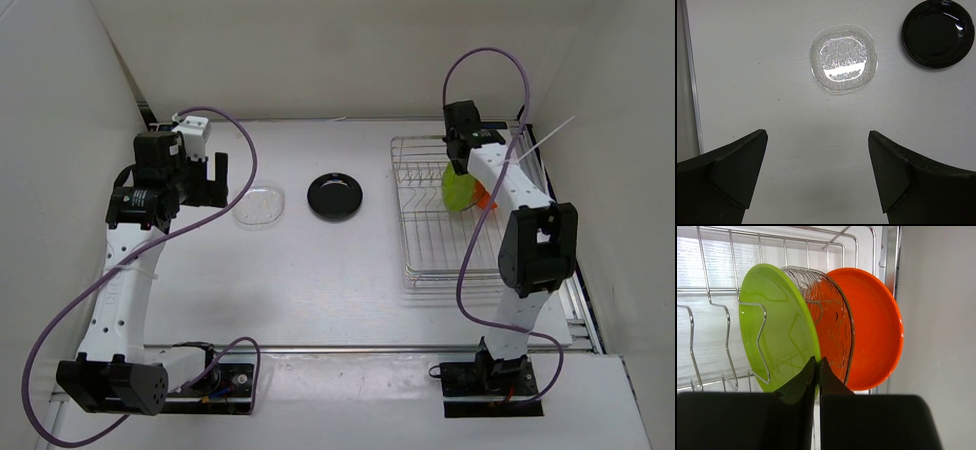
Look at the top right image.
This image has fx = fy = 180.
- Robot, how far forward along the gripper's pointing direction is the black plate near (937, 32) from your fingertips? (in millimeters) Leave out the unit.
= 308
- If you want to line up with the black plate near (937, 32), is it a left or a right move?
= right
